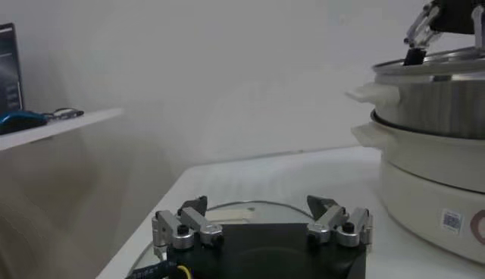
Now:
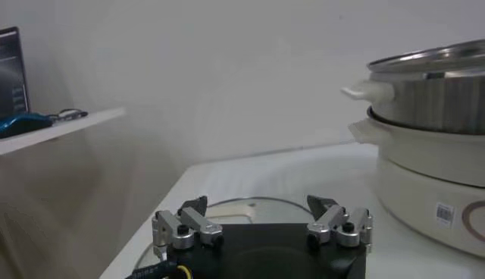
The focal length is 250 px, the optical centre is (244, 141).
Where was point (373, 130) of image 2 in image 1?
[377, 133]
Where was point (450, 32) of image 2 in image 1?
[452, 36]
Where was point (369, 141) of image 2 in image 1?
[372, 145]
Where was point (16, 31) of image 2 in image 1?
[12, 28]
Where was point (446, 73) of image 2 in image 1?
[453, 76]
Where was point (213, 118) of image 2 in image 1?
[212, 119]
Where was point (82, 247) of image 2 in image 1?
[77, 248]
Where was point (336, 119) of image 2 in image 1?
[337, 122]
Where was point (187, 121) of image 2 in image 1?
[186, 122]
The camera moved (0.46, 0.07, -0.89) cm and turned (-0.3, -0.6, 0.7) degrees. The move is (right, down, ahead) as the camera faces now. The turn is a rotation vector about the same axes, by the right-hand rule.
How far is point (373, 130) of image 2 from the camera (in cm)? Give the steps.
Same point in image 1: (377, 133)
Lens distortion: small
With the camera's turn undone = (377, 133) rotated by (0.3, 0.6, -0.7) degrees = (380, 130)
Disparity in x = 380 - 373 = 7 px, too small to triangulate
Estimated depth: about 33.2 cm
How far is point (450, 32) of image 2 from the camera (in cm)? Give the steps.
Same point in image 1: (452, 36)
Lens distortion: small
With the camera's turn undone = (452, 36) rotated by (0.3, 0.6, -0.7) degrees = (456, 31)
Disparity in x = 456 - 450 = 6 px, too small to triangulate
Estimated depth: about 59.0 cm
